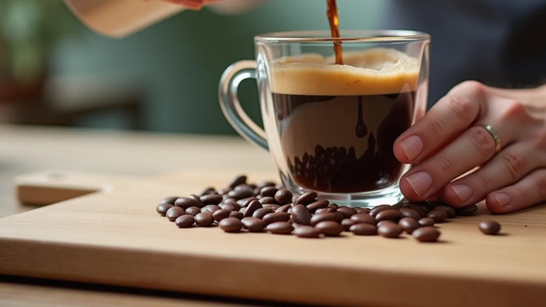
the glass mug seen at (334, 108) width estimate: 11.0 centimetres
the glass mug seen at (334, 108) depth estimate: 71.6 centimetres
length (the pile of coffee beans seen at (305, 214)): 17.4 centimetres
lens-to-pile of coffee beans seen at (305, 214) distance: 67.7 centimetres
